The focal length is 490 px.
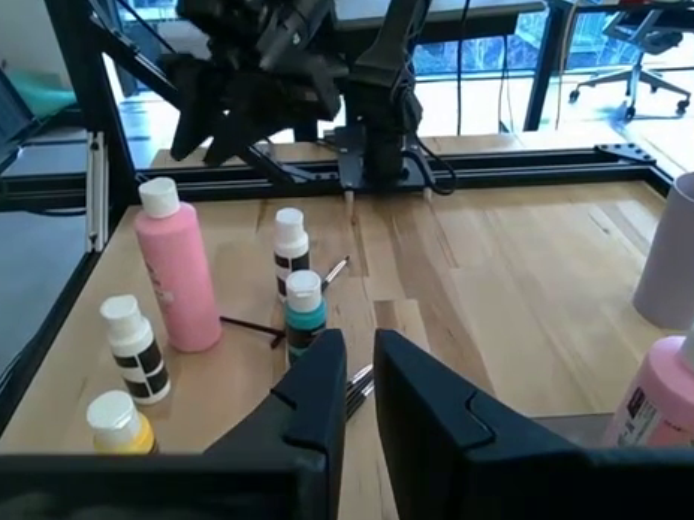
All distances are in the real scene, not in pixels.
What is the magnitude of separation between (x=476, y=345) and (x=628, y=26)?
3335 millimetres

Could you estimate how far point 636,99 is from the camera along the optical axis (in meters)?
3.35

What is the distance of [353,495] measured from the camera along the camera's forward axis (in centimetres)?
33.9

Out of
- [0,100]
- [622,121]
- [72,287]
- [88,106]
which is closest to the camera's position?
[72,287]

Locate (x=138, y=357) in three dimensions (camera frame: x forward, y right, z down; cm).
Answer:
(36.6, -16.2, 7.6)

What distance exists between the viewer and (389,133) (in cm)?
64.6

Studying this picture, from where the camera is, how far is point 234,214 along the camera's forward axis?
644 mm

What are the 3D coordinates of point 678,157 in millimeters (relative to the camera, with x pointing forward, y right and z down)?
(2777, 1833, -568)

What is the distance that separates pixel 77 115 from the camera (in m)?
3.22

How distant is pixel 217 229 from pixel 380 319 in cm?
25.7

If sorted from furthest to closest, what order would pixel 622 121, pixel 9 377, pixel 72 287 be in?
pixel 622 121 → pixel 72 287 → pixel 9 377

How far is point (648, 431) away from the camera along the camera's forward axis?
0.856 feet

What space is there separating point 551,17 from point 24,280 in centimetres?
258.3

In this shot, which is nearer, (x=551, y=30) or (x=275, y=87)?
(x=275, y=87)

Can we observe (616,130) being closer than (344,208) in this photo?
No

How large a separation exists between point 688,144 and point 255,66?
3306 mm

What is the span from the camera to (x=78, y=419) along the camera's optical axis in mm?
385

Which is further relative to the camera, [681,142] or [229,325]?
[681,142]

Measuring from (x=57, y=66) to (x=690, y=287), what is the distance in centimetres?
387.9

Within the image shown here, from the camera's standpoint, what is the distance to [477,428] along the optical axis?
0.06 metres

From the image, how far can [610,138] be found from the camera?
2.565 ft

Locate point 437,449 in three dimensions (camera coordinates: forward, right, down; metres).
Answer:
(0.066, 0.012, 0.025)

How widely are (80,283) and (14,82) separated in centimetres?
341.4
